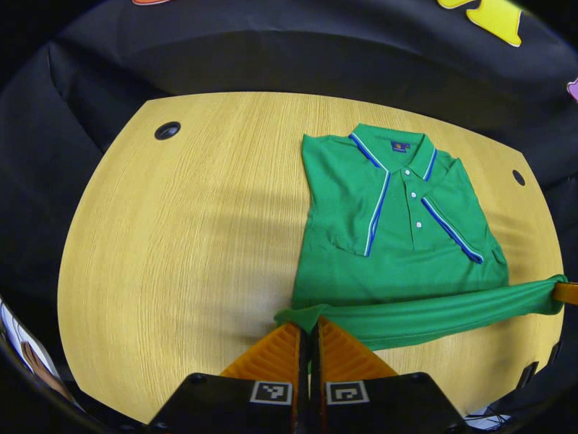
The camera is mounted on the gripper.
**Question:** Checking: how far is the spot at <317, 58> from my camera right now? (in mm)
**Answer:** Approx. 318 mm.

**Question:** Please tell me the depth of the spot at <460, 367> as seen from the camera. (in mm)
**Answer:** Approx. 187 mm.

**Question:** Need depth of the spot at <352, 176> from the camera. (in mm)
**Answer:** Approx. 303 mm.

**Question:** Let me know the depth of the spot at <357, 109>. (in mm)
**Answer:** Approx. 399 mm.

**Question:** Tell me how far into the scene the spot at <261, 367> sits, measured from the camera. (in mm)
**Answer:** Approx. 84 mm.

